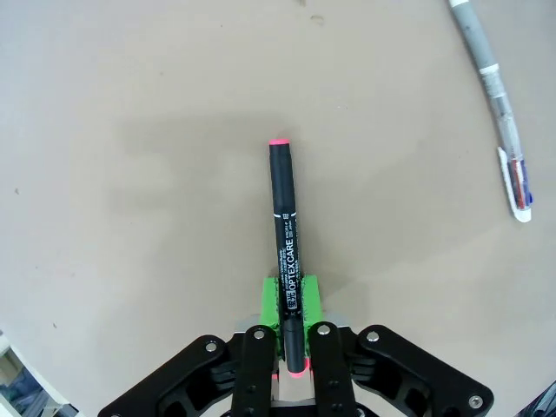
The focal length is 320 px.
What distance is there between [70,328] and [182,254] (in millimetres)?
110

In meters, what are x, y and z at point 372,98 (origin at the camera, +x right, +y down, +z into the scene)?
(0.044, -0.053, 0.136)

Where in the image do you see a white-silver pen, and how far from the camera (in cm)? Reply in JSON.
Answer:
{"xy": [499, 114], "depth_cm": 13.0}

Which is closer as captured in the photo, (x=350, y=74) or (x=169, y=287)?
(x=350, y=74)

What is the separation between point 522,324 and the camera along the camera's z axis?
0.17m

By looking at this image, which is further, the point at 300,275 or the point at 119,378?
the point at 119,378

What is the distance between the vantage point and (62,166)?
143mm

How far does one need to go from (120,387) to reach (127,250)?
0.12 meters

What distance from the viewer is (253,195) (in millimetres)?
148

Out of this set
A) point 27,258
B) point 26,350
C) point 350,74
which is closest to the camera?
point 350,74

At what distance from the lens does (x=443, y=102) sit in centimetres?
13.6

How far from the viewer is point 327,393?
77 mm

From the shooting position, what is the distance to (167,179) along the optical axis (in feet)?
0.48

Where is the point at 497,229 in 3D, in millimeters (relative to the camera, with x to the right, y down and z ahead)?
(130, 10, 154)

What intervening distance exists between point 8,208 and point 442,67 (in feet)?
0.87

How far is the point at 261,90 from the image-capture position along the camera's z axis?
0.14m

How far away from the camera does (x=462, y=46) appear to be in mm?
127

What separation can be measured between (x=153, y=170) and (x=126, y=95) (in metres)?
0.04
